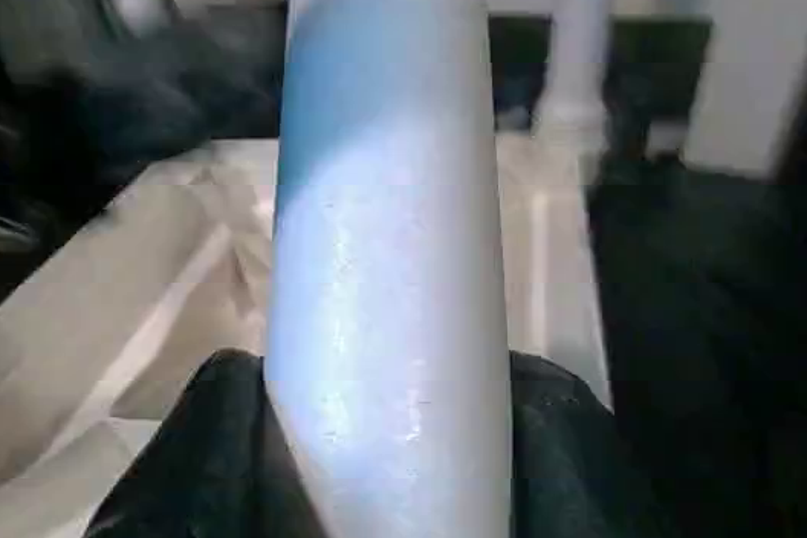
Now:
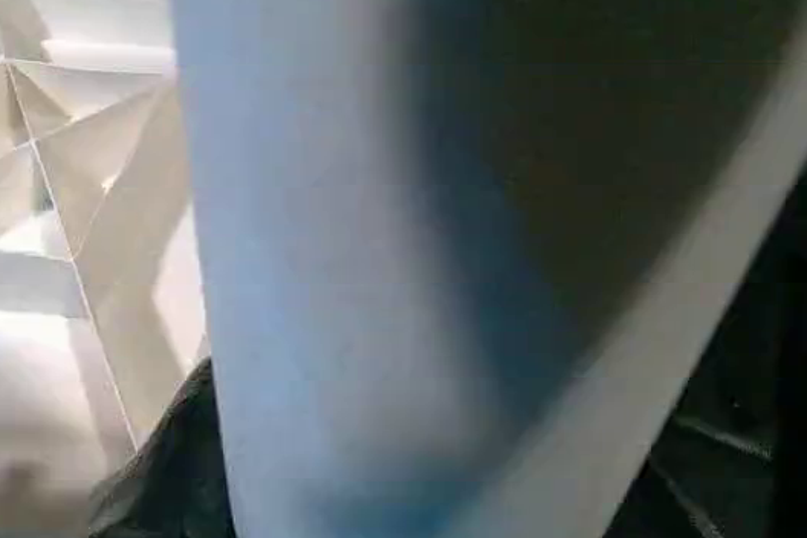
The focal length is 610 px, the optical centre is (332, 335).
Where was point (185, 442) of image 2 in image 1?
on the gripper
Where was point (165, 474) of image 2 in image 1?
on the gripper
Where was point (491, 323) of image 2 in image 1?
out of view
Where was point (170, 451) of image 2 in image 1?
on the gripper
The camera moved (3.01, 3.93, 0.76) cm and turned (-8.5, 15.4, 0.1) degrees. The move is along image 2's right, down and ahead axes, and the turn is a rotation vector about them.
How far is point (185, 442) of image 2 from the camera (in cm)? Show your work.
Match in image 1: it moves with the camera, so can't triangulate
Depth by eye ≈ 7.7 cm
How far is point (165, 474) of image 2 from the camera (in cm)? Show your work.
Match in image 1: it moves with the camera, so can't triangulate
Depth by eye ≈ 7.3 cm
